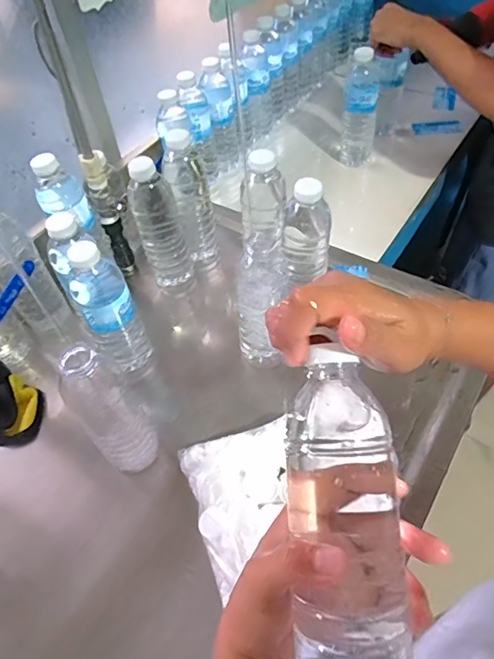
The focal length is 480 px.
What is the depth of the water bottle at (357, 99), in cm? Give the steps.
Edges: (366, 46), (353, 167)
True size ≈ 22.1 cm
Size in pixels = √((366 - 353)² + (167 - 46)²) = 122 px
Depth = focal length × true size / size in pixels = 480 × 22.1 / 122 = 87.0 cm
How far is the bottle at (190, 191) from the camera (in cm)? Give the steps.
Edges: (167, 131), (215, 266)
True size ≈ 20.7 cm
Size in pixels = √((215 - 167)² + (266 - 131)²) = 143 px
Depth = focal length × true size / size in pixels = 480 × 20.7 / 143 = 69.5 cm
